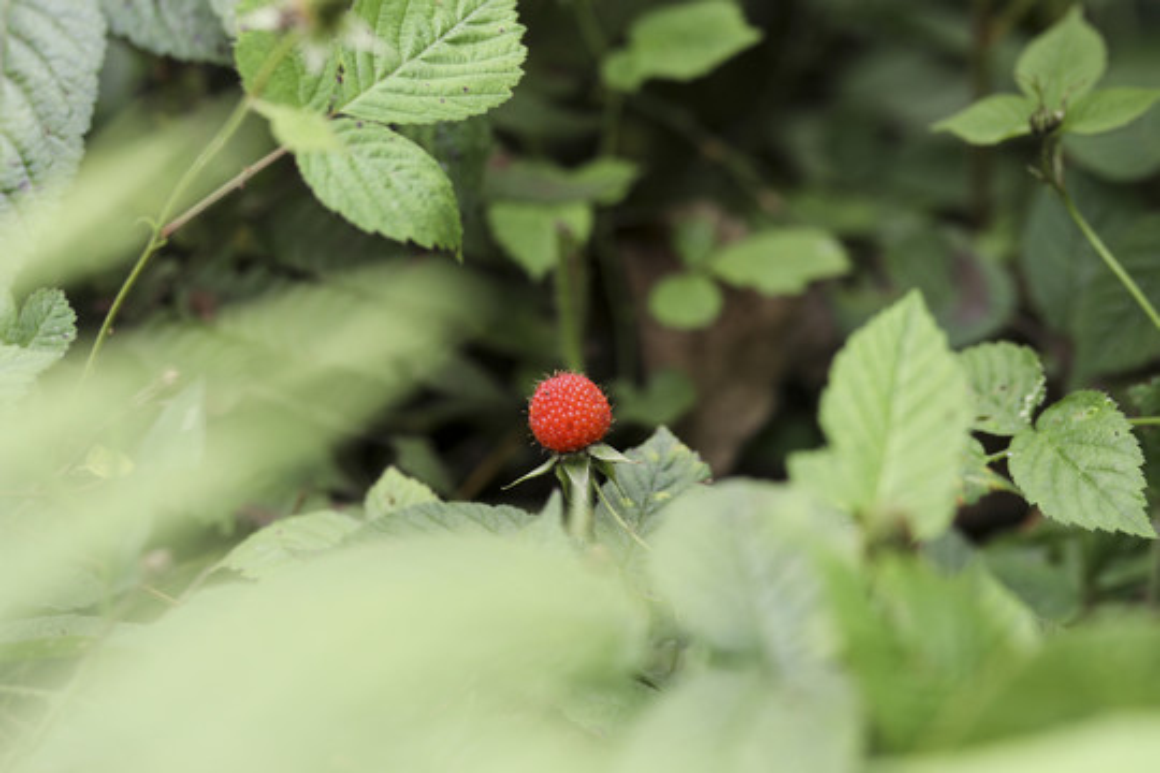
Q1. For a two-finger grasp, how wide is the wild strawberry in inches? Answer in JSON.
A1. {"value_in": 0.5}

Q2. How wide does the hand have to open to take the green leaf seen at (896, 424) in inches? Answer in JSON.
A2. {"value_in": 0.8}

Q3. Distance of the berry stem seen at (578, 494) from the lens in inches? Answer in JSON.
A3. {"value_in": 9.7}

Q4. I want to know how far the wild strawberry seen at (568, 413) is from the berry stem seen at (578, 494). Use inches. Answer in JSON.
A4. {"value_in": 0.6}

